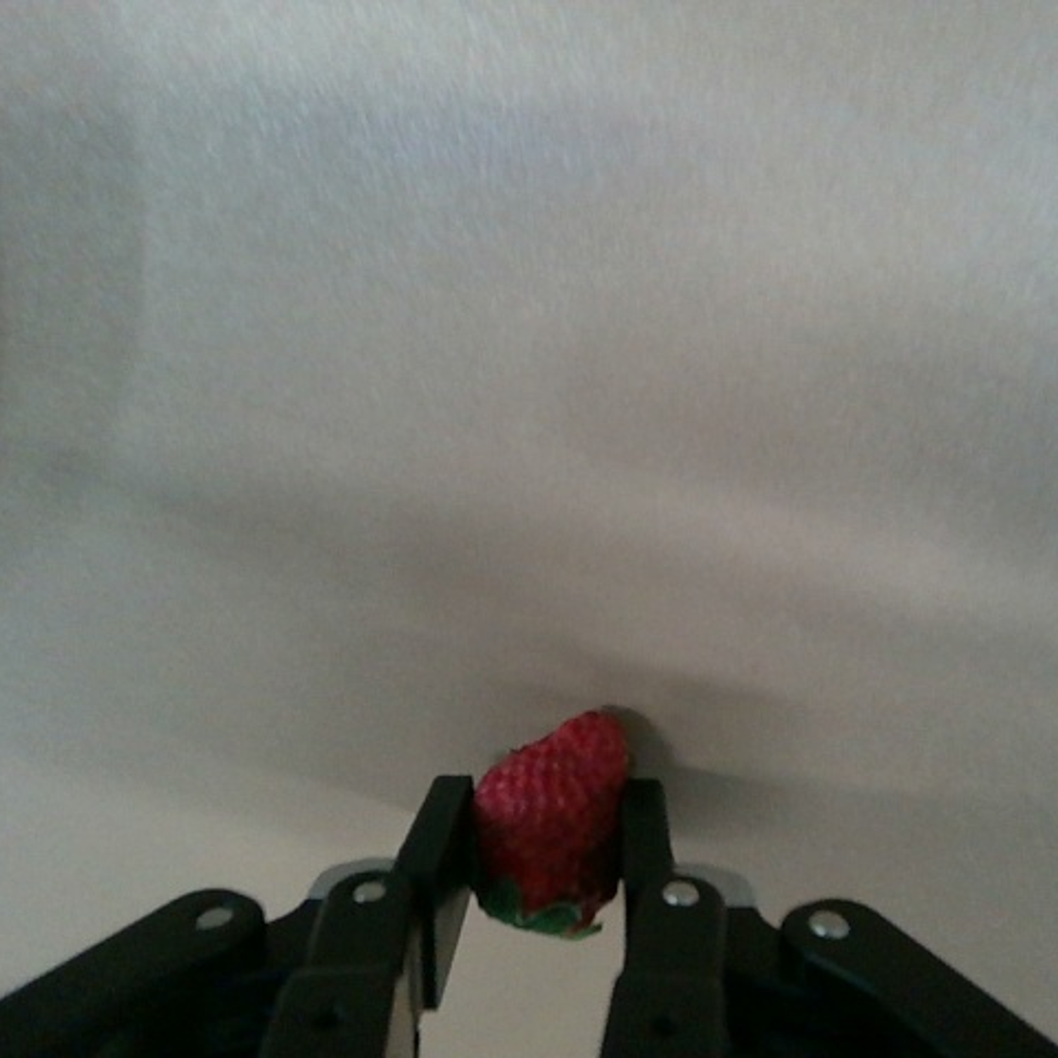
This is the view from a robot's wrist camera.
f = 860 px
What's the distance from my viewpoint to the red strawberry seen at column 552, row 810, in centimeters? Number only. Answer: 14.1
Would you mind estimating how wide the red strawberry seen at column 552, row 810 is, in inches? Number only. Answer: 1.0
